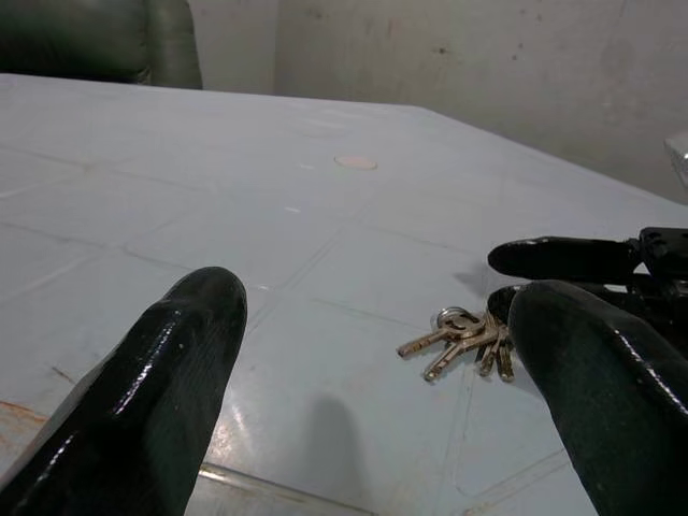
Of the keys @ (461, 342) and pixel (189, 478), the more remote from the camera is the keys @ (461, 342).
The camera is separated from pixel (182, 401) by 0.067 metres.
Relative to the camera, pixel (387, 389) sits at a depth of 0.200 metres.
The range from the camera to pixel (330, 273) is 0.279 metres.
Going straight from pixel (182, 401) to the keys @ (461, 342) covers 0.188 metres.
